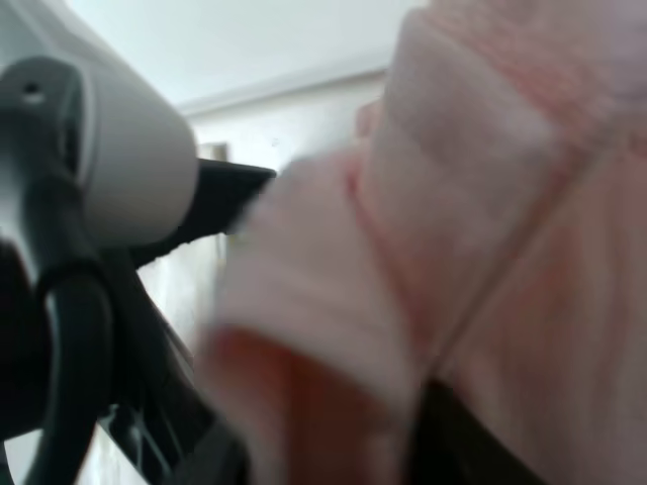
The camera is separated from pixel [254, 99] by 0.257 meters.
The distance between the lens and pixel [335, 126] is 0.226 meters.
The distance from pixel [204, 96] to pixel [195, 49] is 0.021 meters.
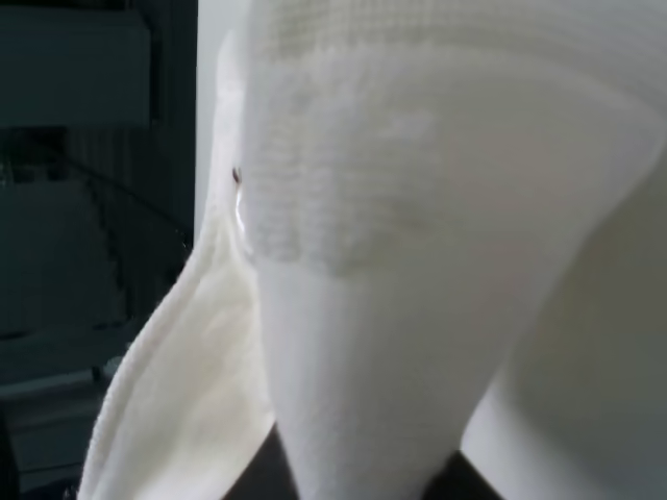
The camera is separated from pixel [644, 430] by 0.166 meters.
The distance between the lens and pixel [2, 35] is 2.371 meters.
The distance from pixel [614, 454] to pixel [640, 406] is 0.018 meters.
